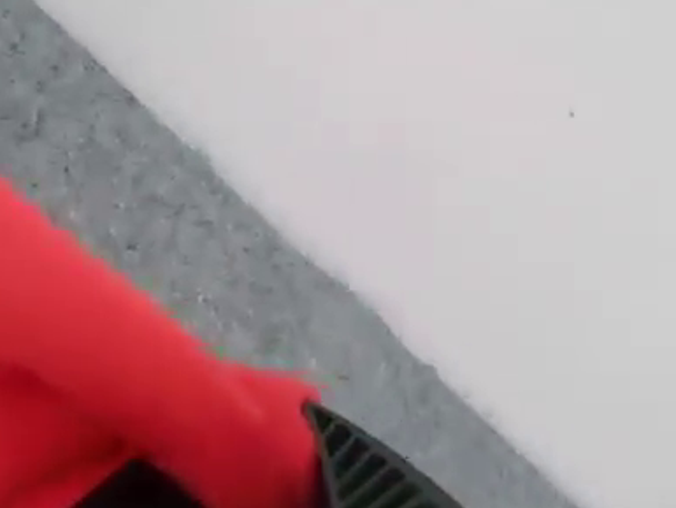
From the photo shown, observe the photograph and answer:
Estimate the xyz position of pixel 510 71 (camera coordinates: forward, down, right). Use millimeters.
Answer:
(285, -65, 61)

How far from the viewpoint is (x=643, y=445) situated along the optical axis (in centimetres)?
37.8

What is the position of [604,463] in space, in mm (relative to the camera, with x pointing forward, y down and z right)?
(390, 104, 133)

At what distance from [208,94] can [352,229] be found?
0.082m

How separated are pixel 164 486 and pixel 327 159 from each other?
0.746ft

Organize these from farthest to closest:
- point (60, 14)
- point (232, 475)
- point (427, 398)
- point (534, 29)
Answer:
point (427, 398) → point (60, 14) → point (534, 29) → point (232, 475)

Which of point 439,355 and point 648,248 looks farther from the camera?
point 439,355

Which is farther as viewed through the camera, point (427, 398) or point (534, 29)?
point (427, 398)

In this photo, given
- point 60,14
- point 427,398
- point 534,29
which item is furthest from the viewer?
point 427,398

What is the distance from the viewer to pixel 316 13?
289 mm

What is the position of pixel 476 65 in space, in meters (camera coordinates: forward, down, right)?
(0.287, -0.067, 0.050)

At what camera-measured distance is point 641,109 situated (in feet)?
0.925

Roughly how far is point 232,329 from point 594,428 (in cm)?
18.9

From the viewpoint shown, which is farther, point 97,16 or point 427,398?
point 427,398

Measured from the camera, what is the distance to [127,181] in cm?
30.0

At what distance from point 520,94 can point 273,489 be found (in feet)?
0.694

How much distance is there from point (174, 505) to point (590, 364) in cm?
28.6

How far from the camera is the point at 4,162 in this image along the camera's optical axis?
26.8 centimetres

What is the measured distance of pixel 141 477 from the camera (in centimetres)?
11.1

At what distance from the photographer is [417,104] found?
11.88 inches

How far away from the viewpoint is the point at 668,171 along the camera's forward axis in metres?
0.293

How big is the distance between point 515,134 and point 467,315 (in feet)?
0.303

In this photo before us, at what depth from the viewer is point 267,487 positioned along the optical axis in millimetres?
114
